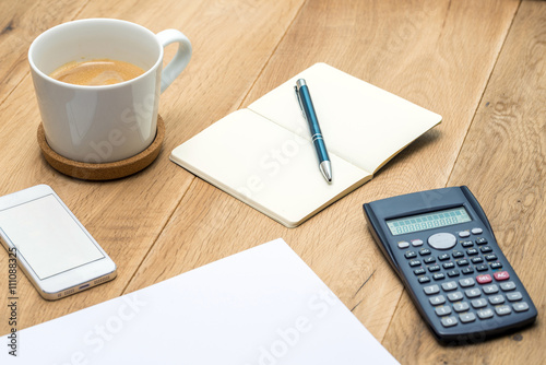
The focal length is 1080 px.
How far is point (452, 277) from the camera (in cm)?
68.7
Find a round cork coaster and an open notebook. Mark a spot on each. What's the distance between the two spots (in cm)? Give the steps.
Round cork coaster: pixel (104, 167), depth ≈ 75.0 cm
Open notebook: pixel (288, 151), depth ≈ 78.5 cm
Gap across the image ≈ 13.0 cm
Depth gap = 78.5 − 75.0 = 3.5 cm
Total distance = √(gap across the image² + depth gap²) = √(13.0² + 3.5²) = 13.5 cm
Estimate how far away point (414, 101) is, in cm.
84.9
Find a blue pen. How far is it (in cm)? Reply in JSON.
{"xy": [313, 128], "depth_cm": 79.3}
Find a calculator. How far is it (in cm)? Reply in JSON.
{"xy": [451, 265], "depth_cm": 69.1}
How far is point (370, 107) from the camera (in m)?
0.83
